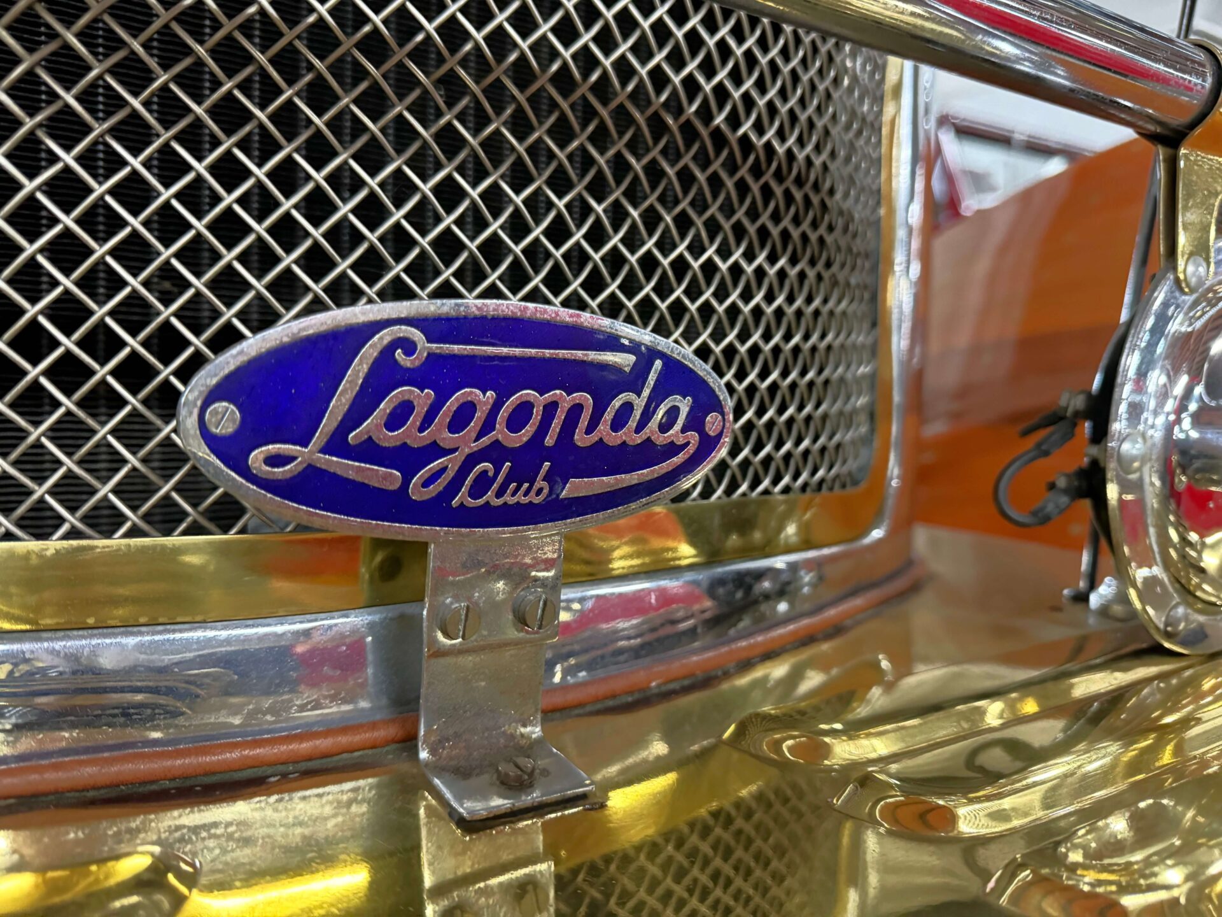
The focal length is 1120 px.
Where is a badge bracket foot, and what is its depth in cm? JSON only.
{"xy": [492, 681], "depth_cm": 24.6}
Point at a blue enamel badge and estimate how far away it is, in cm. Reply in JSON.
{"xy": [452, 418], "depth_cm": 21.8}
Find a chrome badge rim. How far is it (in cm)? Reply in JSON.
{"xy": [428, 309], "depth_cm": 21.4}
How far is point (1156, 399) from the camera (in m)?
0.306
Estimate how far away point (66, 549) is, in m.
0.226
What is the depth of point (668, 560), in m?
0.302
